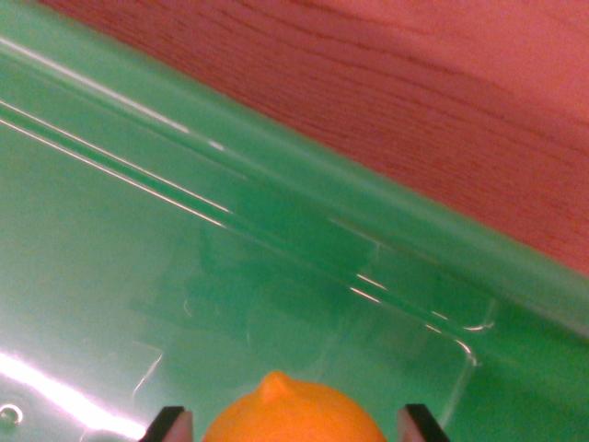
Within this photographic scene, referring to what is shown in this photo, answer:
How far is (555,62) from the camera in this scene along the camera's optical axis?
24.4cm

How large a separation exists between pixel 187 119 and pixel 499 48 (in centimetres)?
17.8

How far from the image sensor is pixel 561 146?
0.811ft

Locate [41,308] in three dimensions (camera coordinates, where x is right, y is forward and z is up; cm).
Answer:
(-10.8, 23.9, -3.4)

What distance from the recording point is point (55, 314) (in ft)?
0.787

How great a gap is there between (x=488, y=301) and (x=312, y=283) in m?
0.077

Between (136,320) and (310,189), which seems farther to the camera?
(136,320)

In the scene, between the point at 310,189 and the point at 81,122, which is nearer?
the point at 310,189

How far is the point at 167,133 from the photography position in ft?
0.378

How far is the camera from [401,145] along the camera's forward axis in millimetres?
245

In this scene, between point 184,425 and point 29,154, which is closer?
point 184,425

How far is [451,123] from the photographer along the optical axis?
24.5cm

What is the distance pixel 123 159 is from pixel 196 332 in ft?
0.261

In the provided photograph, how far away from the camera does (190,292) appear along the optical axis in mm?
242

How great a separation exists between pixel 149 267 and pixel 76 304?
0.034 metres

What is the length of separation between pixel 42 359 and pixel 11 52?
167mm

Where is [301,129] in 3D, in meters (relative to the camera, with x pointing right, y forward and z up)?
(0.001, 0.244, 0.042)

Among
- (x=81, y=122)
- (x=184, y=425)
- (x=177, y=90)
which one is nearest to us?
(x=177, y=90)

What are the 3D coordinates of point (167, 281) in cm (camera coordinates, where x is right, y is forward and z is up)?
(-5.6, 24.1, -2.3)

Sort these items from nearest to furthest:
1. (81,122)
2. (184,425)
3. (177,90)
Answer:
(177,90) < (184,425) < (81,122)

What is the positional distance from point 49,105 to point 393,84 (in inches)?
5.66

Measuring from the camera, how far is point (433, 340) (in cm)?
24.6

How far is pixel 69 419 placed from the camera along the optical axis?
0.795 ft
